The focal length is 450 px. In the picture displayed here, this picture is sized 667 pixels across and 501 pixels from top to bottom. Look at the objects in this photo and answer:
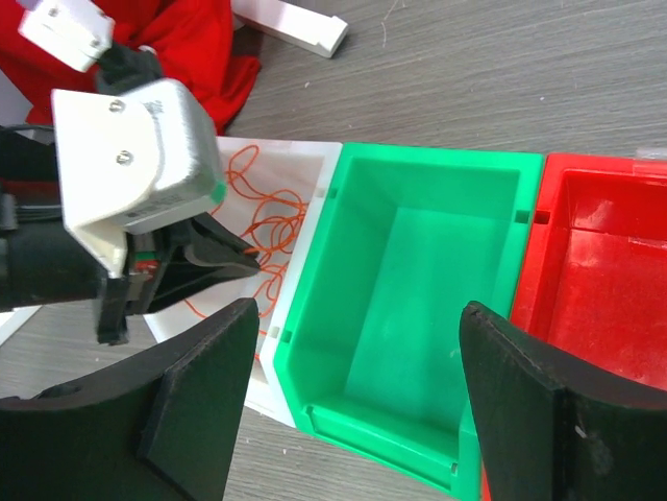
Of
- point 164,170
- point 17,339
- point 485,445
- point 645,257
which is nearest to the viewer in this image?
point 485,445

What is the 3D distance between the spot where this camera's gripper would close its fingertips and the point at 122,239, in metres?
0.10

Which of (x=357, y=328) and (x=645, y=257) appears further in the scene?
(x=357, y=328)

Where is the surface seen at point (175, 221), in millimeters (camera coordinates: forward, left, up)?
(183, 62, 11)

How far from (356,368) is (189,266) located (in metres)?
0.13

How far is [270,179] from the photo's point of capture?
0.35 m

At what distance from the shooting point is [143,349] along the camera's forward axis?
0.43 meters

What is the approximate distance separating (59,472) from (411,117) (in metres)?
0.35

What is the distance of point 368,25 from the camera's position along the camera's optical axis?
1.362ft

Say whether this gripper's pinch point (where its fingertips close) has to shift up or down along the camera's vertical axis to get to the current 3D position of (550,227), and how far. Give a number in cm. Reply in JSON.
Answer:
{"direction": "up", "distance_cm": 3.1}

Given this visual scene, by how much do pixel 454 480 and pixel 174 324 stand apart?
22.1 centimetres

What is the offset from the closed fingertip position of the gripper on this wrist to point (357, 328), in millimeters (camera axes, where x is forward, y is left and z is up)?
(165, -10, -34)

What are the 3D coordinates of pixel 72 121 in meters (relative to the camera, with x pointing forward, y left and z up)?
(0.154, 0.086, 0.042)

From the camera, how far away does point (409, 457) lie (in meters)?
0.24

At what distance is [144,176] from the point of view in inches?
5.96

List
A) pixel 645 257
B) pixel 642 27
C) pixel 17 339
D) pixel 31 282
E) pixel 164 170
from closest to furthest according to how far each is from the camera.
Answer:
pixel 164 170 < pixel 31 282 < pixel 645 257 < pixel 642 27 < pixel 17 339

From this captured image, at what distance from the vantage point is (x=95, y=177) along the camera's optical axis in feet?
0.51

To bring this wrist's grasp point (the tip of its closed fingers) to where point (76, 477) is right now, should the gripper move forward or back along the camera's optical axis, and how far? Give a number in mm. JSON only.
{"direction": "back", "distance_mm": 89}

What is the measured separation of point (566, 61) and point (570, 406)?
0.32 meters

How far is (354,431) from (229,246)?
0.13 meters

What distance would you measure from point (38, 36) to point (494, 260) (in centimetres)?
25.6

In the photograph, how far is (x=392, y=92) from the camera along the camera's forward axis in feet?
1.24

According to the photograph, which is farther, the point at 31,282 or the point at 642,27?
the point at 642,27

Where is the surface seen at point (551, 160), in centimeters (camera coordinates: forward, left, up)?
(21.4, -10.8, 4.4)

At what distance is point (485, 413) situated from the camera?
11.6cm

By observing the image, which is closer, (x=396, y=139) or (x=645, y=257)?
(x=645, y=257)

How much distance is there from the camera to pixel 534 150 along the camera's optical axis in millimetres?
302
